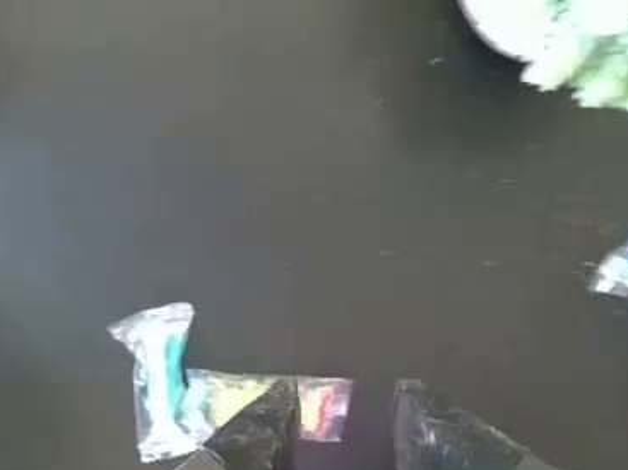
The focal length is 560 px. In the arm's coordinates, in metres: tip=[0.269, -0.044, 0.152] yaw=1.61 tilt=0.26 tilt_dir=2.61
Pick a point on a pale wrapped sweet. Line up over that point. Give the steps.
Pale wrapped sweet: pixel (159, 381)
Spot straight below the gripper: (276, 305)
Error right in the picture ~ -0.056 m
Error up in the picture ~ -0.037 m
Picture right, in the arm's axes = (cos(yaw), sin(yaw)) = (cos(1.61), sin(1.61)) = (-0.039, 0.999)
Picture up, in the arm's axes = (-sin(yaw), cos(yaw)) = (-0.999, -0.039)
Move = error right * picture right + error up * picture up = -0.056 * (-0.039, 0.999) + (-0.037) * (-0.999, -0.039) = (0.039, -0.055) m
Goal = tip + move = (0.269, -0.044) + (0.039, -0.055) = (0.308, -0.099) m
Distance to move = sqrt(0.039**2 + (-0.055)**2) = 0.067 m
Lined up already (within 0.02 m)? 0.067 >= 0.02, so no
